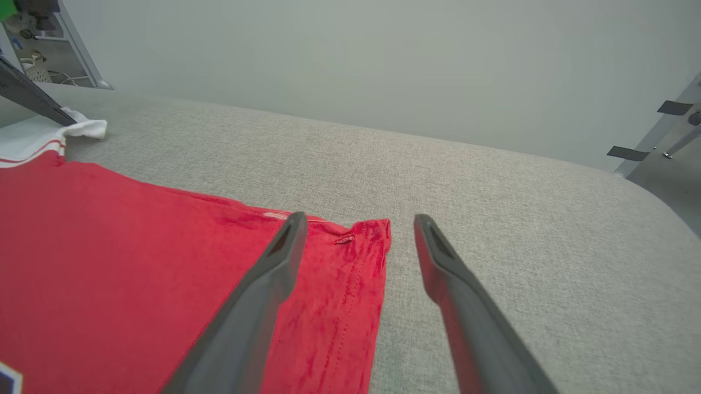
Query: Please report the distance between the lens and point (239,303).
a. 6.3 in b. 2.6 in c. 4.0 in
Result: b.
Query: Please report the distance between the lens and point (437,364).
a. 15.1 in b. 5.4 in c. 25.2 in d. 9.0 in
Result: b.
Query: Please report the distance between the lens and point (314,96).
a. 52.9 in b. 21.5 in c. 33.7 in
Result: b.
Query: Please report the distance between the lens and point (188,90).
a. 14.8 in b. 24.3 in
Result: b.
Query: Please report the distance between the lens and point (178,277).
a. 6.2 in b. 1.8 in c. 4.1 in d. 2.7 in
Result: a.
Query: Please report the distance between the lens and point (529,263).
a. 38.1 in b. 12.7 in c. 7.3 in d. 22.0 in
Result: c.
